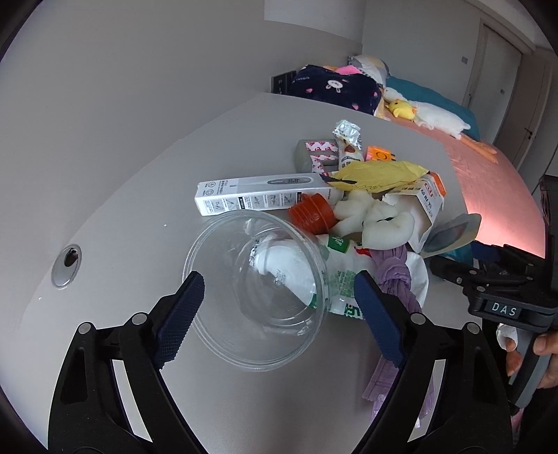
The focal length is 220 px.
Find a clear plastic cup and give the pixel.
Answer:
[258, 297]

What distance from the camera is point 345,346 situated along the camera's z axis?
140 millimetres

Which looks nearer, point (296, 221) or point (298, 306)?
point (298, 306)

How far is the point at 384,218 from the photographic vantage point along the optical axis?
0.441ft

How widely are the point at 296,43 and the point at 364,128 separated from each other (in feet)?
1.55

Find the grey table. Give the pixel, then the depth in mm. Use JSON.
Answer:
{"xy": [140, 210], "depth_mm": 222}

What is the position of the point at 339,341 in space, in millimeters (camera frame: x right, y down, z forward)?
(46, 92, 143)

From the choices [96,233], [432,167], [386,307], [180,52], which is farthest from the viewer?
[432,167]

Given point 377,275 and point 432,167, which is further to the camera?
point 432,167

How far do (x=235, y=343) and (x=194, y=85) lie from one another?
1.288 ft

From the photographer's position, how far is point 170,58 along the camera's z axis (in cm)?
22.8

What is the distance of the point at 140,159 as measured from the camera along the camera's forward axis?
0.894ft

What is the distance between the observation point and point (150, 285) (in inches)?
6.46

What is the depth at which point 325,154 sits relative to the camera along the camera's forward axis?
255 mm

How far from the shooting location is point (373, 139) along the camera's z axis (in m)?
0.35

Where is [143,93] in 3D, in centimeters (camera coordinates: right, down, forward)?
(-19.9, -18.6, 22.3)

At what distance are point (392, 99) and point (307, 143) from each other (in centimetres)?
156.5

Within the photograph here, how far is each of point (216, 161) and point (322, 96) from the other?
44.7 centimetres

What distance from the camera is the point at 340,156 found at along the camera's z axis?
24.3 centimetres

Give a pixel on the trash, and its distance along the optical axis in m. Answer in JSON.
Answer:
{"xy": [349, 210], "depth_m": 0.162}
